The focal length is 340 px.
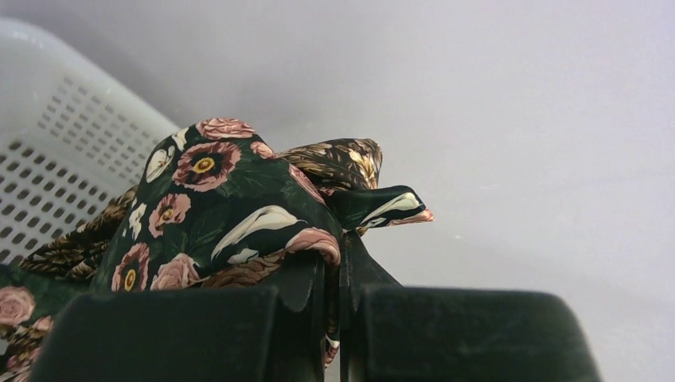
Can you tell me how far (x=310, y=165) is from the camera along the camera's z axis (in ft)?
0.446

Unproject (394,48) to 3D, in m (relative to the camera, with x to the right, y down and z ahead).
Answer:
(0.036, -0.090, 0.213)

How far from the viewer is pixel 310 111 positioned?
0.897 ft

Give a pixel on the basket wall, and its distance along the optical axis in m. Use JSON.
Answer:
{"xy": [48, 159], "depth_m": 0.303}

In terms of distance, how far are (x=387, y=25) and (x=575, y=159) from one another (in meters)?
0.164

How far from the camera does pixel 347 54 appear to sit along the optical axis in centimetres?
22.5

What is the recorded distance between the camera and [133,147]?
298mm

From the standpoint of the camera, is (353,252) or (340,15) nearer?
(353,252)

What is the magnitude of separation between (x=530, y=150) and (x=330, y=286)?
0.217 meters

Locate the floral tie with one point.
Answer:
(215, 207)

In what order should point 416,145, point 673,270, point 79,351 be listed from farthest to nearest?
point 673,270 → point 416,145 → point 79,351

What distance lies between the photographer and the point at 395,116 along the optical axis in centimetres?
25.2

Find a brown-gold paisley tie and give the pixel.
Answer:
(342, 157)

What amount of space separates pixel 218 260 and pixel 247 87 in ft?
0.674

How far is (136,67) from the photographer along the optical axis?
29.6cm

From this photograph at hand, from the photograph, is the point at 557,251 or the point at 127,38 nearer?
the point at 127,38

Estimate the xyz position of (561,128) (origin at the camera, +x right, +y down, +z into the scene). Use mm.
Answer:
(149, -43, 227)

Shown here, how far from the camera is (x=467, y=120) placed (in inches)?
9.43

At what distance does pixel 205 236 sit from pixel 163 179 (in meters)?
0.042

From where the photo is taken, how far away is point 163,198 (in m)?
0.127
